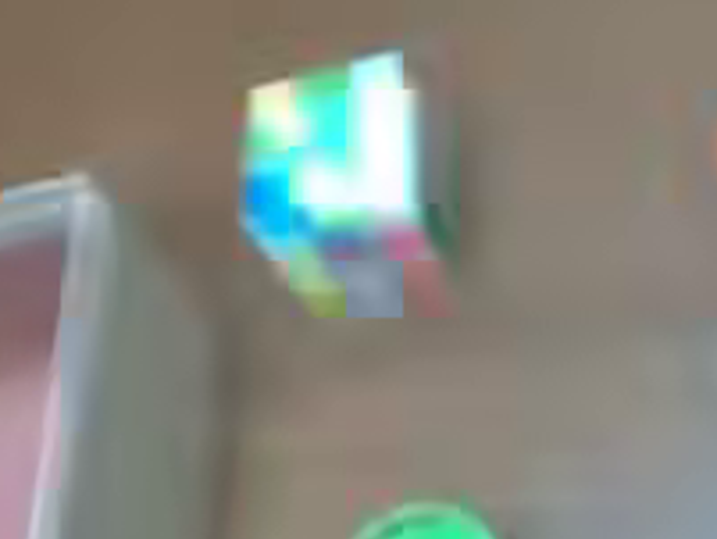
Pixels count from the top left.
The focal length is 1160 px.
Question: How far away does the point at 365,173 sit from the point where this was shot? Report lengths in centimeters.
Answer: 38.0

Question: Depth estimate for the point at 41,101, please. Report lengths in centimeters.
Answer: 56.7

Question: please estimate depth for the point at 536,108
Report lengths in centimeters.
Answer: 44.2

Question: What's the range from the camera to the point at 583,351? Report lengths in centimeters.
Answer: 37.9

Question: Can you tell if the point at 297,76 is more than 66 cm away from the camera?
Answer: no

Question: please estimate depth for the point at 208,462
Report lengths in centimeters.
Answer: 40.0

